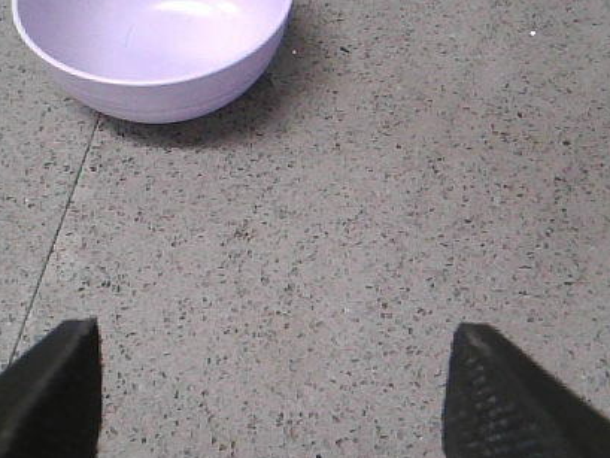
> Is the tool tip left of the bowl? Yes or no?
no
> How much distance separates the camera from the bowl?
40.8 centimetres
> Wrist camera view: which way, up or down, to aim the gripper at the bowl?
up
